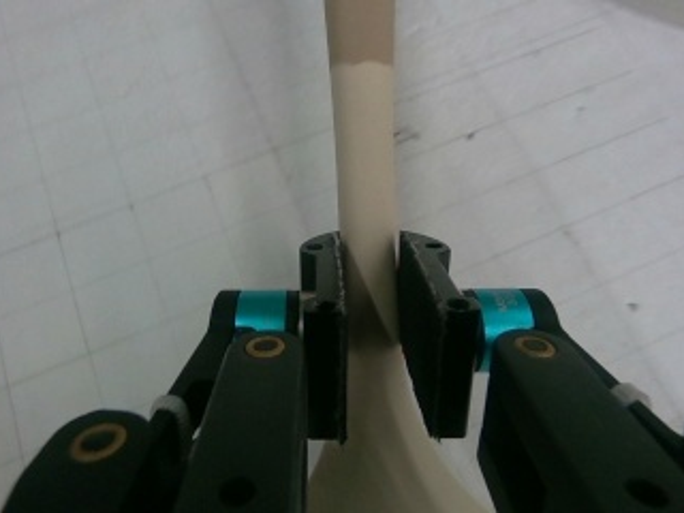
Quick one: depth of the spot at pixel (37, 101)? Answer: 15.1 centimetres
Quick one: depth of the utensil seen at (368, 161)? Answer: 9.4 centimetres
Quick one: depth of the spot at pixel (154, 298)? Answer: 13.3 centimetres
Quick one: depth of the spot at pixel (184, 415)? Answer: 6.2 centimetres
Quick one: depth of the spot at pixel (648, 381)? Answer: 13.0 centimetres
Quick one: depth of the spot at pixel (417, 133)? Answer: 15.0 centimetres
